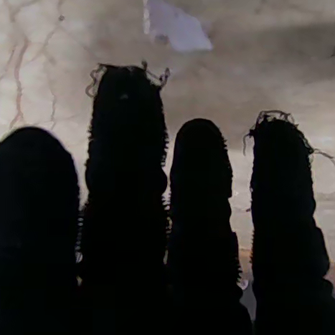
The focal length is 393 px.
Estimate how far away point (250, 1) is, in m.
0.110
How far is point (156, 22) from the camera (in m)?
0.126
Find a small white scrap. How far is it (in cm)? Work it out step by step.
Location: (173, 26)
Edge pixels: (142, 8), (210, 50)
Apparent size = sqrt((210 - 142)^2 + (50 - 8)^2) = 80 px
True size ≈ 2.6 cm
Depth = focal length * true size / apparent size = 393 * 2.6 / 80 = 12.8 cm
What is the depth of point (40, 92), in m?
0.188
